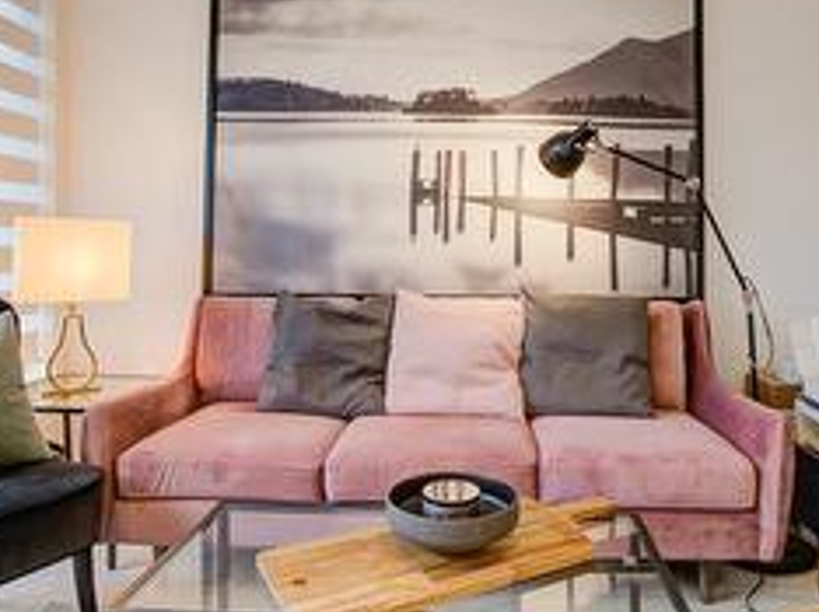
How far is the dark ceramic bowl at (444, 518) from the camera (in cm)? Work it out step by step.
Edges: (384, 513), (519, 513)
Actual size ≈ 23.5 cm
Apparent size = 519 - 384 = 135 px
Focal length ≈ 710 px
Depth = focal length × actual size / apparent size = 710 × 23.5 / 135 = 123.6 cm
